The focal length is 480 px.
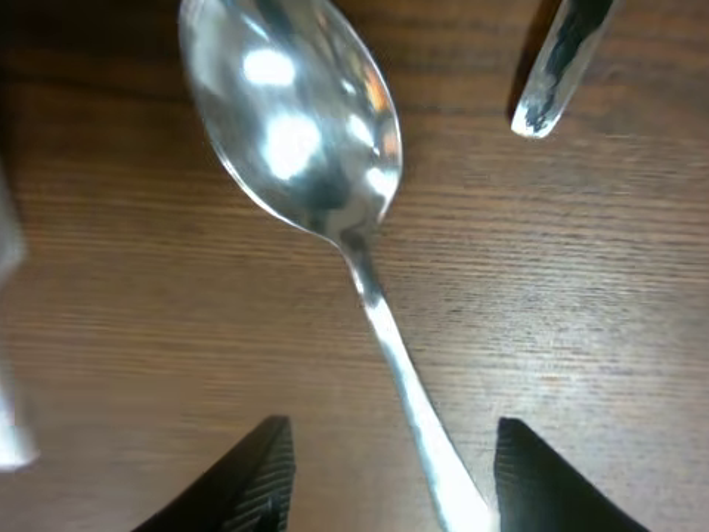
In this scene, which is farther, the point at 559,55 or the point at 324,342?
the point at 324,342

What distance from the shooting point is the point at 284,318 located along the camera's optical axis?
142 millimetres

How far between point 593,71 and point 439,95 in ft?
0.120

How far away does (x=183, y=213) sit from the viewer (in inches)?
5.12

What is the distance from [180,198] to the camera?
12.8 cm

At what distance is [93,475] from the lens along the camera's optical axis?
175 mm

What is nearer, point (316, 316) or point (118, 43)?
point (118, 43)

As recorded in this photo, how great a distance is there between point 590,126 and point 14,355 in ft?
0.584

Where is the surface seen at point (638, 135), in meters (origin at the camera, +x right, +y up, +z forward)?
(0.071, 0.033, 0.114)

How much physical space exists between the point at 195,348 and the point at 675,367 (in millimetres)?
148

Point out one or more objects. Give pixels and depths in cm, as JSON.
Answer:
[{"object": "shiny steel tablespoon", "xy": [297, 126], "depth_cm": 11.4}]

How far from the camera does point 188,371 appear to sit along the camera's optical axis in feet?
0.500

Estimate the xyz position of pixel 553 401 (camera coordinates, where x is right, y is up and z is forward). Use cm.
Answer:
(6.4, -4.4, 15.0)

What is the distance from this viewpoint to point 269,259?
0.134 m

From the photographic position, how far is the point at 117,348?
0.493 ft

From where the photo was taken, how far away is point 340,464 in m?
0.167

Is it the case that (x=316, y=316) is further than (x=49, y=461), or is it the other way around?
(x=49, y=461)

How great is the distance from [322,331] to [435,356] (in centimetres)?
3.5
